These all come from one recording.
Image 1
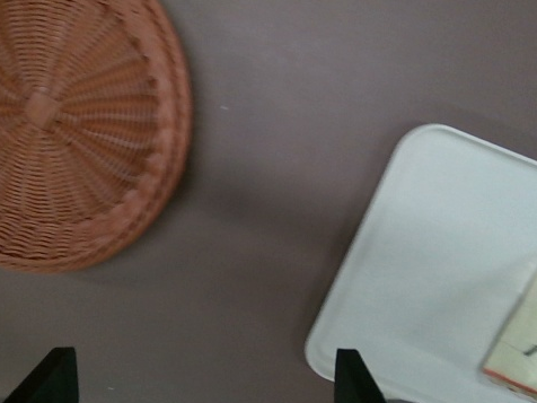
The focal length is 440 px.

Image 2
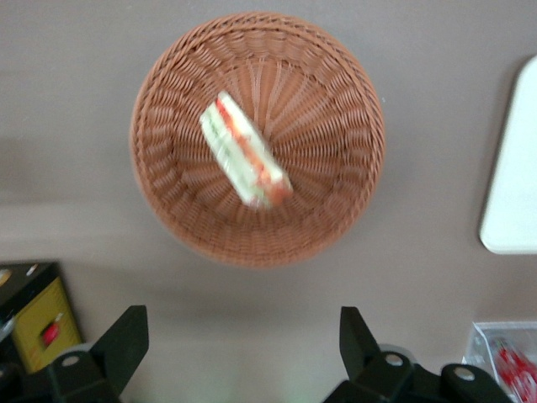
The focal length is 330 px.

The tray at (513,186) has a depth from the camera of 440 mm.
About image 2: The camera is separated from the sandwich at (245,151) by 330 mm.
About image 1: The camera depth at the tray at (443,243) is 412 mm.
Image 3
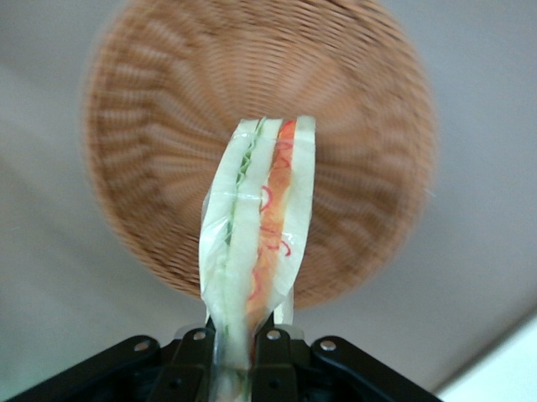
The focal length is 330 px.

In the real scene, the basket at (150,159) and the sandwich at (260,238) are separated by 232 mm, point to point.
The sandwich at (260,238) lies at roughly 134 mm from the camera.
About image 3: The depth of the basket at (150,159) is 325 mm.
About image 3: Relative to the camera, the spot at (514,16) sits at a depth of 250 mm.
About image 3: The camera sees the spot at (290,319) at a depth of 140 mm.
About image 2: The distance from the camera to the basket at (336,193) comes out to 426 mm.
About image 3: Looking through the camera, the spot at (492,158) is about 282 mm away.
